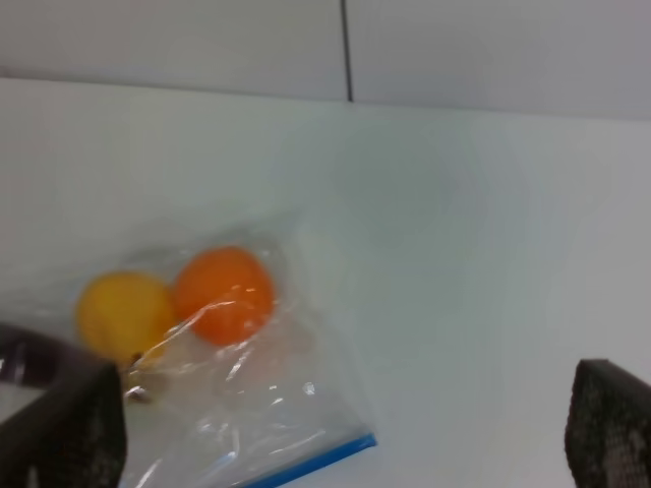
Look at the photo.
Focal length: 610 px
Q1. Pixel 595,381 further away than pixel 78,16? Answer yes or no.
A1. no

Q2. Estimate how far from the lens pixel 382,290 is. Measure in mm.
A2. 513 mm

Q3. From this vantage point, how far off is pixel 55,208? Measure in mm.
A3. 585 mm

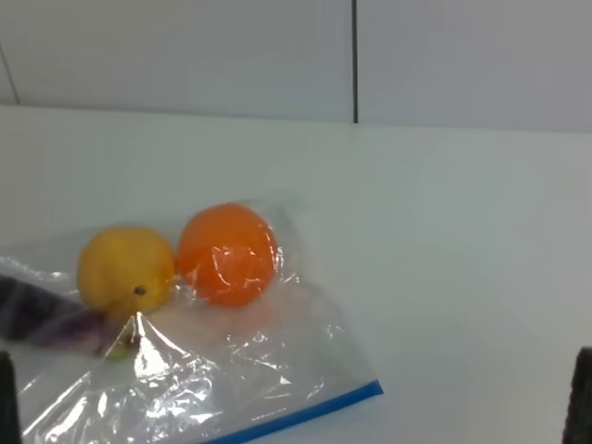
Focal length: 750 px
Q4. Pixel 297,287 further away than pixel 468,108? Answer yes or no.
A4. no

Q5. Estimate how far from the lens pixel 384,321 is. Measure in mm.
A5. 563 mm

Q6. From this vantage point, how far off is pixel 528,291? Measure in mm.
A6. 579 mm

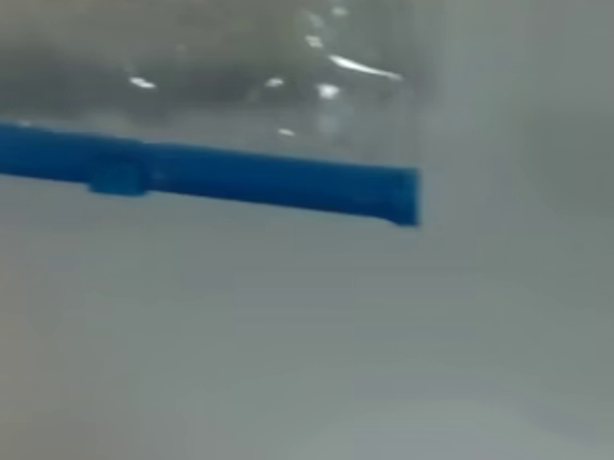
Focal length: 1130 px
Q7. Estimate how far from the lens pixel 430,234 is. Measure in mm.
A7. 210 mm

Q8. From this vantage point, how far off is pixel 358,300? Measure in mm.
A8. 216 mm

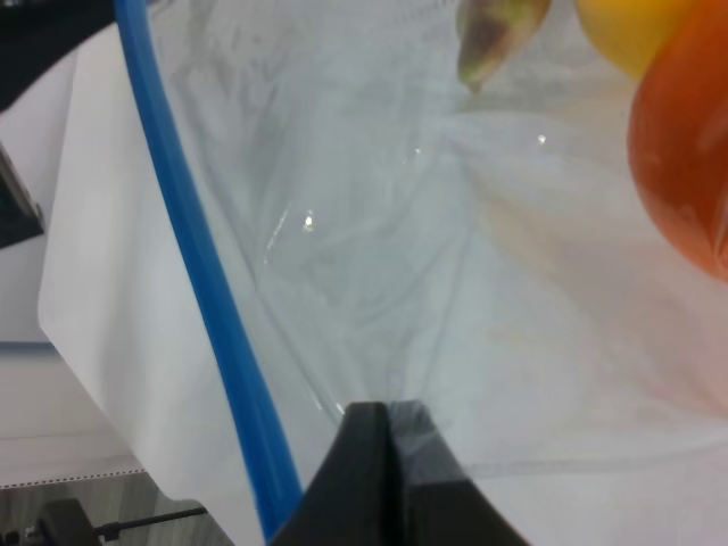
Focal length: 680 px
Q9. Estimate how far from the lens pixel 567,515 is. Measure in mm.
A9. 245 mm

Q10. From this vantage point, how far off is pixel 689,280? Measure in mm.
A10. 226 mm

